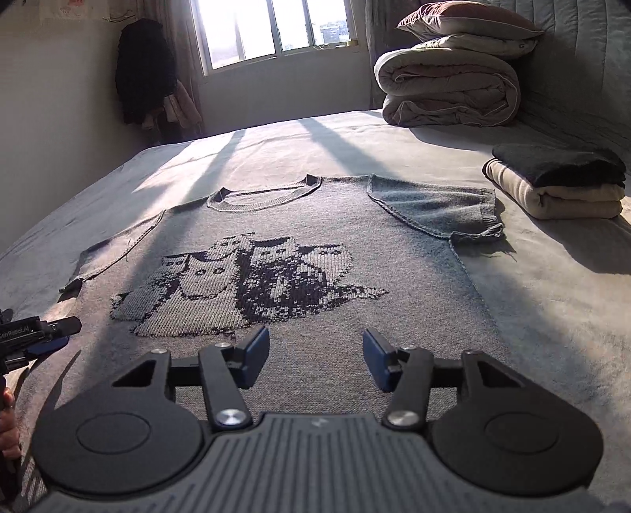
[request] Which is closer: the wide bed @ <552, 299>, the rolled duvet @ <445, 91>? Reply in plain English.
[reply] Between the rolled duvet @ <445, 91> and the wide bed @ <552, 299>, the nearer to the camera turns out to be the wide bed.
[request] Estimate depth: the grey knitted short-sleeved sweater @ <394, 252>. Reply in plain English.
[reply] The depth of the grey knitted short-sleeved sweater @ <394, 252> is 28.0 cm.
[request] What's farther from the viewpoint: point <512, 155> or point <252, 201>? Reply in plain English.
[reply] When point <512, 155> and point <252, 201> are compared by camera distance, the farther is point <252, 201>.
